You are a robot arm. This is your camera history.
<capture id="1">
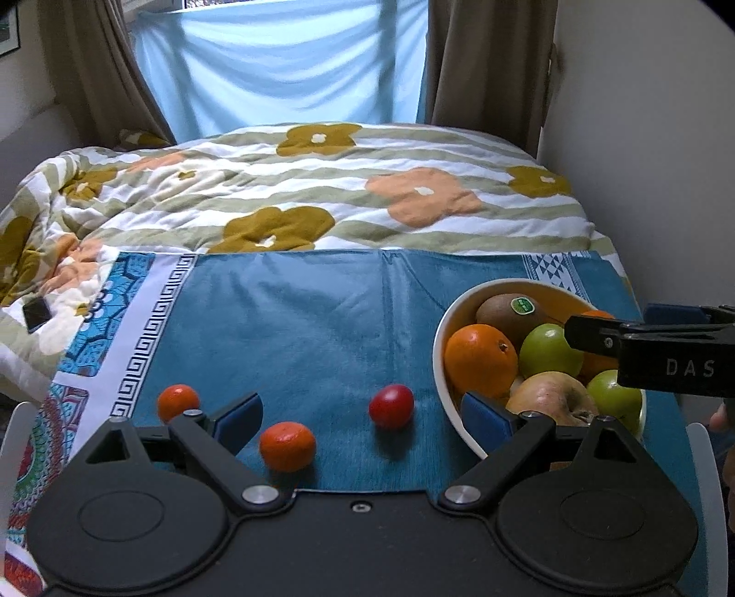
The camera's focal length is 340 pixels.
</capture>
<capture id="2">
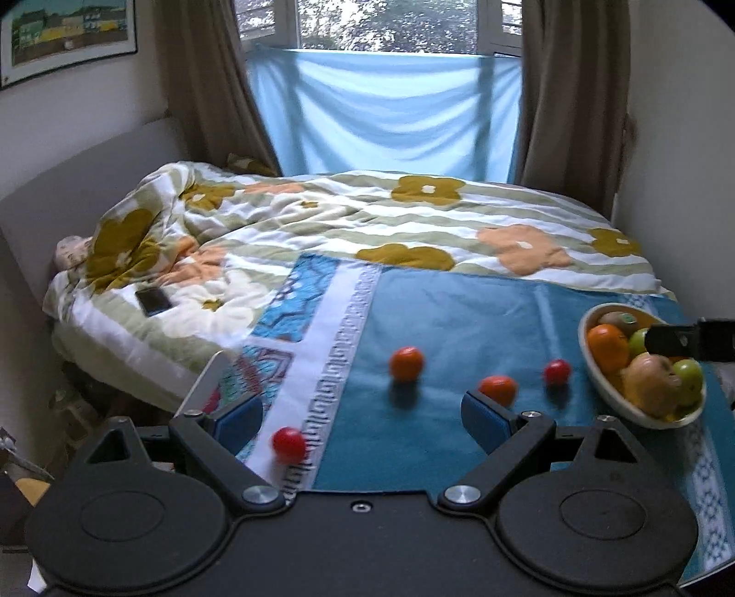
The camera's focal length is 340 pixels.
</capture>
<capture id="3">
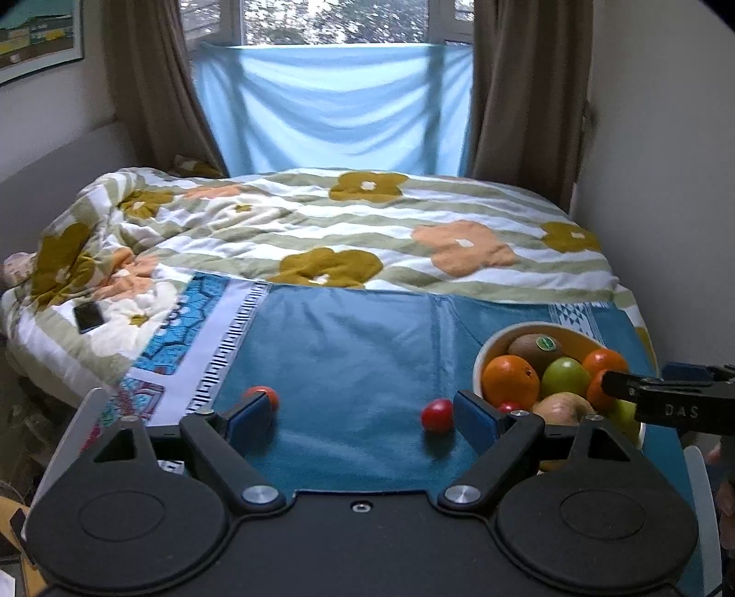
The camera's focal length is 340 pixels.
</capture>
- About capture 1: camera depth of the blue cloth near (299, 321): 310mm
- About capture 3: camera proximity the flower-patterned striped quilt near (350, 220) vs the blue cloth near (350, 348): the blue cloth
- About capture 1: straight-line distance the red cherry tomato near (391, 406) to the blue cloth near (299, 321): 124mm
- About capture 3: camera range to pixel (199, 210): 1038mm
